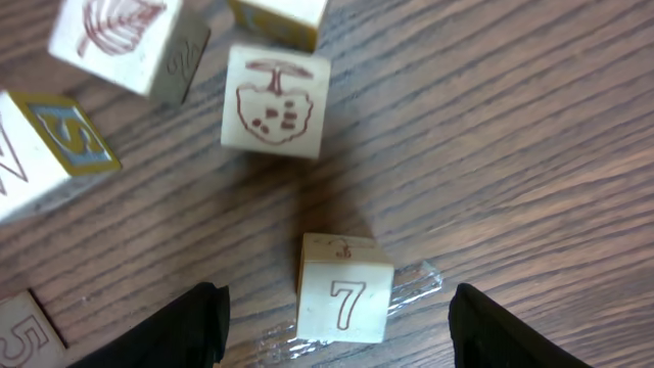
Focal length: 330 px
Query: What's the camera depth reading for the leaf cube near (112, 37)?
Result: 9cm
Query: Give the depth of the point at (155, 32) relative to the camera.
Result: 9cm
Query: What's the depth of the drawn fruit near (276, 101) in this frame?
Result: 10cm
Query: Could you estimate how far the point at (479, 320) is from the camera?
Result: 8cm
